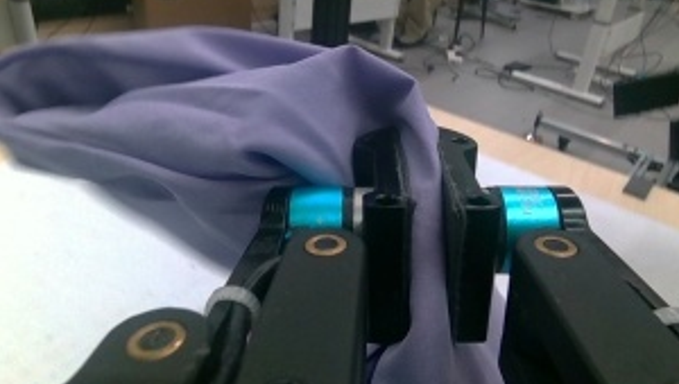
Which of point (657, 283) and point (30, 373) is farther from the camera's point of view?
point (657, 283)

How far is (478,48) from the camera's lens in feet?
10.12

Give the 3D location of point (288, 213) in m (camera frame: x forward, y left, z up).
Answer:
(0.089, 0.009, -0.004)

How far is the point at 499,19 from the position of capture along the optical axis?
373.0cm

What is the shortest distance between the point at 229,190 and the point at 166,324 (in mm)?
44

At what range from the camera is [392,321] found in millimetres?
87

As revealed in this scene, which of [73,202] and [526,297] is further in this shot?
[73,202]

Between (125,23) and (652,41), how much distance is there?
331.1 centimetres

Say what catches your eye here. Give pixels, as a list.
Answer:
- cloth (193, 107)

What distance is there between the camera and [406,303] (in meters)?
0.09

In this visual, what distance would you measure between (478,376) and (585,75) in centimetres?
266.6

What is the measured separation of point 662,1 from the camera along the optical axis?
3.62m

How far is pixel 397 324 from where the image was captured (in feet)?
0.28

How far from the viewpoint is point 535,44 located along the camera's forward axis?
3333 millimetres

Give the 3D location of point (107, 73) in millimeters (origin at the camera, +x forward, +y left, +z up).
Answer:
(138, 64, 33)

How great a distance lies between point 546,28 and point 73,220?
4147 millimetres

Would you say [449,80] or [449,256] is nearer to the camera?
[449,256]

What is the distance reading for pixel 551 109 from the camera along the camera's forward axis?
2.29m
